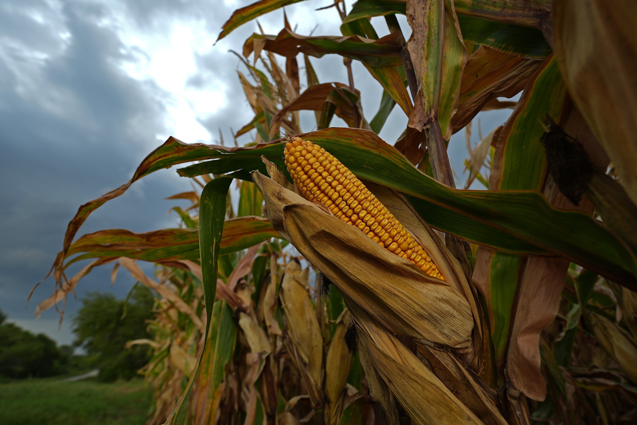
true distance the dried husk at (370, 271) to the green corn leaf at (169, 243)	274 millimeters
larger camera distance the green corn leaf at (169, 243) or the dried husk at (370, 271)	the green corn leaf
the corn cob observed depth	254 millimeters
